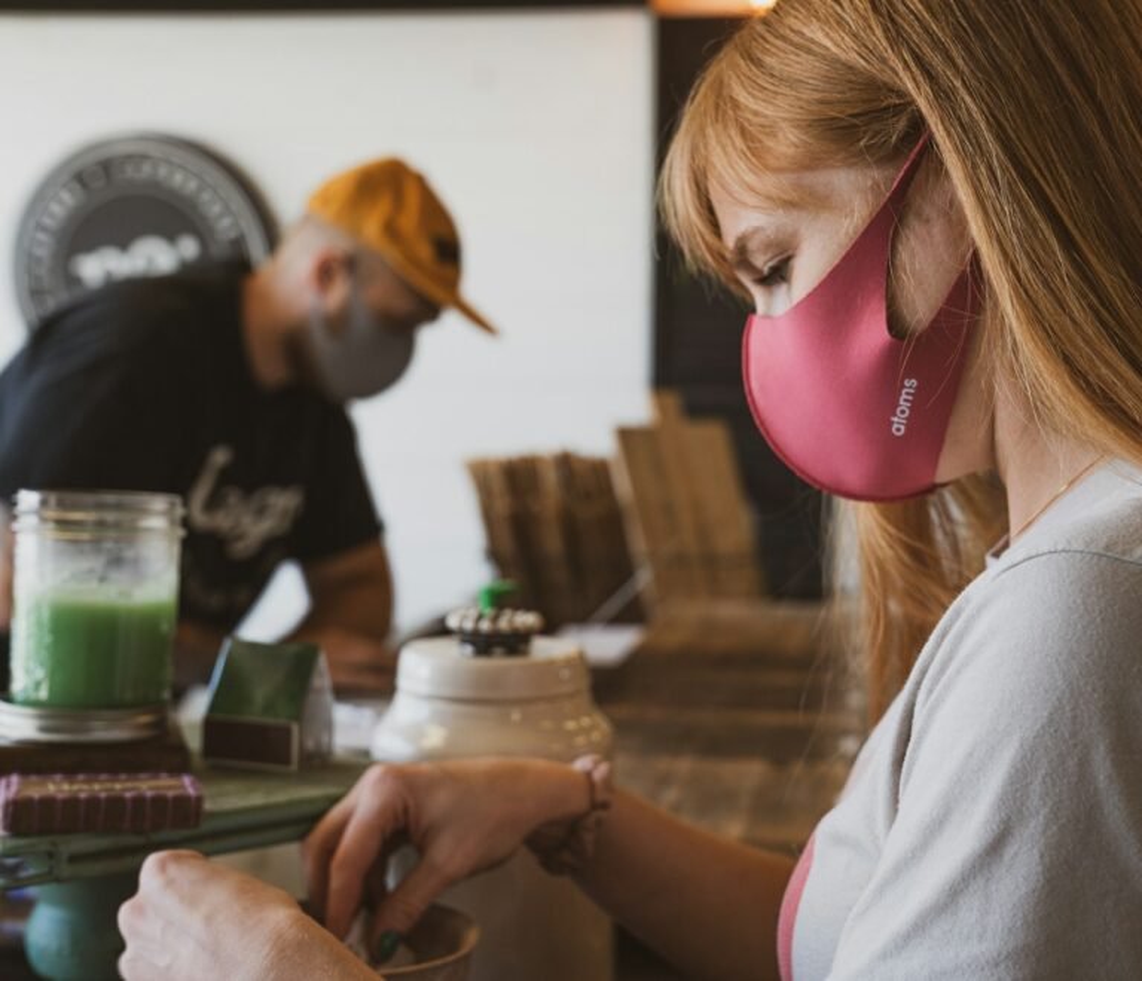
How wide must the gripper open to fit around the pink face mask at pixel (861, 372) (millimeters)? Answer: Looks like 116mm.
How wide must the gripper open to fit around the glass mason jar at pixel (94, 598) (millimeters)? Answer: Looks like 99mm.
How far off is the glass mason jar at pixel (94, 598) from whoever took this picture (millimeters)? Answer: It's 1433mm away.
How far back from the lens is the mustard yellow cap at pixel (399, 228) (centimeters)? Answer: It's 233.5cm away.
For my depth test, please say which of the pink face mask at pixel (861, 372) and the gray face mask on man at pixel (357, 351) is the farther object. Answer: The gray face mask on man is more distant.
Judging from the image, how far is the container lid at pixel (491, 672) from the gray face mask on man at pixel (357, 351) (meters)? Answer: Roughly 1.052m.
